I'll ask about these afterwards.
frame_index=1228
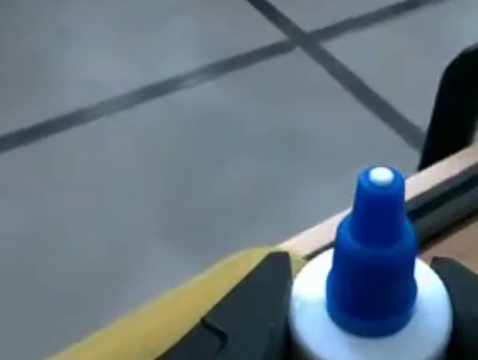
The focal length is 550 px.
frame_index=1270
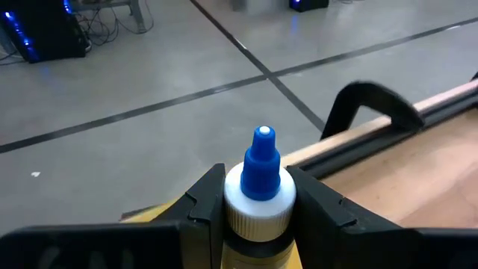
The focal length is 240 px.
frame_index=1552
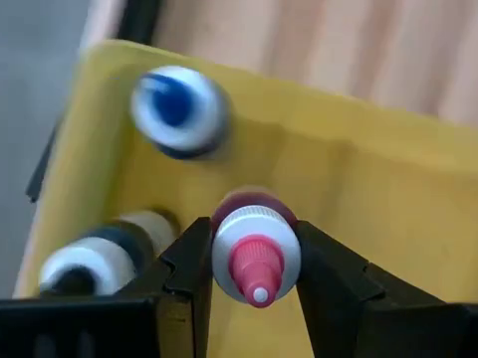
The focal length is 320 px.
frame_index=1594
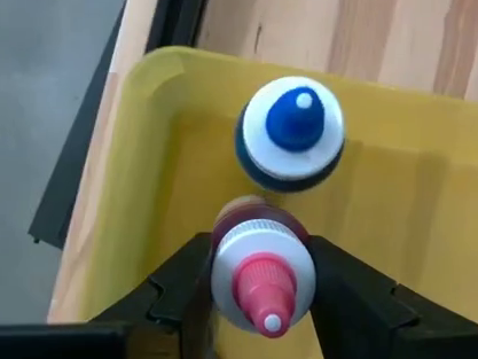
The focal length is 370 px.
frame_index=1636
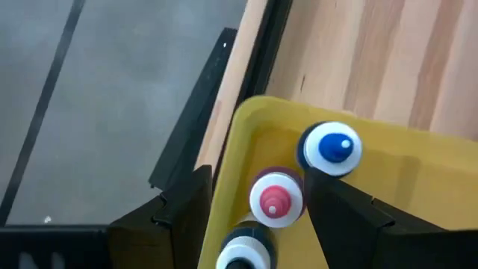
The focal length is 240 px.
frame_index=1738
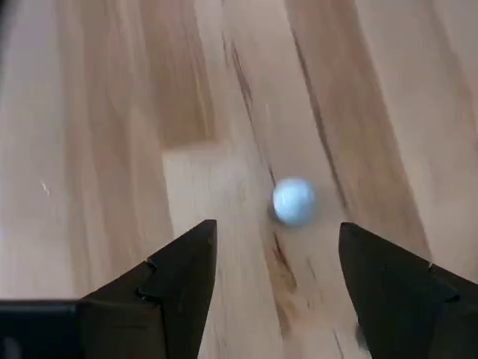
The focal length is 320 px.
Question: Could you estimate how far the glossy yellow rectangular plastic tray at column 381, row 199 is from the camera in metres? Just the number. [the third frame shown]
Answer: 0.20

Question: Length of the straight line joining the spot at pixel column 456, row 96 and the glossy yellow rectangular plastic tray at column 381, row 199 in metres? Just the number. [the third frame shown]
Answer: 0.08

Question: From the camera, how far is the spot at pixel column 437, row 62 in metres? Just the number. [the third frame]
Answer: 0.20

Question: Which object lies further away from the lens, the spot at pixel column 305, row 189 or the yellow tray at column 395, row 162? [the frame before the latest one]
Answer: yellow tray at column 395, row 162

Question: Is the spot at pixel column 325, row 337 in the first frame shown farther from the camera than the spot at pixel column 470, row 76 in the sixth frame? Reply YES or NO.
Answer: NO.

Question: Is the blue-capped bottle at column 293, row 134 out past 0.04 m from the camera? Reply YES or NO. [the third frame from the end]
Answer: YES.

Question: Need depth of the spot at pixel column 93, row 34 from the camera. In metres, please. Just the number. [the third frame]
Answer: 0.21

